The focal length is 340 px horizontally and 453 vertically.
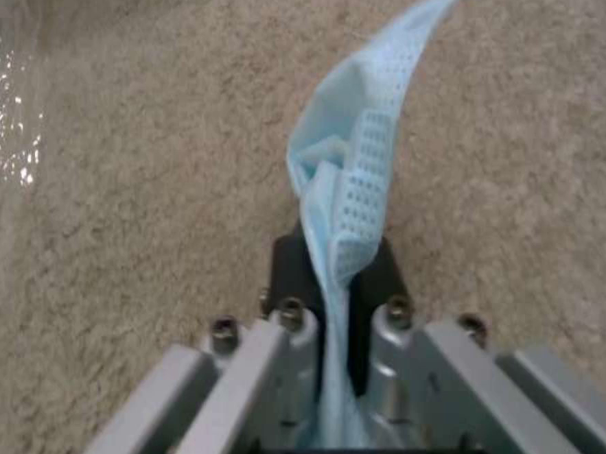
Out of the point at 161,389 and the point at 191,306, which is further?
the point at 191,306

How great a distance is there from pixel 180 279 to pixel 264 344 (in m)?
0.064

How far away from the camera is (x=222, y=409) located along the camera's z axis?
0.062 metres

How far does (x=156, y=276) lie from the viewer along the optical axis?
0.129 m

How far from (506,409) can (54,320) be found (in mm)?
147

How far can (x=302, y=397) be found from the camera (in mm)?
90

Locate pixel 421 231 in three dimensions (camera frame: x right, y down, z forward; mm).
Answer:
(45, 1, 128)

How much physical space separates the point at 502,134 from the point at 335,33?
0.084 meters

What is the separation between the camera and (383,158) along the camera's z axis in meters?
0.098

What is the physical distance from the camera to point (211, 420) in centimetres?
6.0

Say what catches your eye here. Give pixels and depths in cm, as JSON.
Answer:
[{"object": "mask", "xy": [348, 191], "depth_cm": 10.0}, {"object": "carpet", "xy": [136, 191], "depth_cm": 14.2}]

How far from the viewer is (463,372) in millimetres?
67

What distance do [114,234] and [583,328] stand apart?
0.173 meters

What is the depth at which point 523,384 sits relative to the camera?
7.1 centimetres

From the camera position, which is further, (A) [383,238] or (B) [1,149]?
(B) [1,149]

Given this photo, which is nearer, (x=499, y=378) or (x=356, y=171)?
(x=499, y=378)

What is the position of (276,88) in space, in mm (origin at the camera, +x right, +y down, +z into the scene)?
(-12, -49, 158)

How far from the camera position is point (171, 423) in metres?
0.064
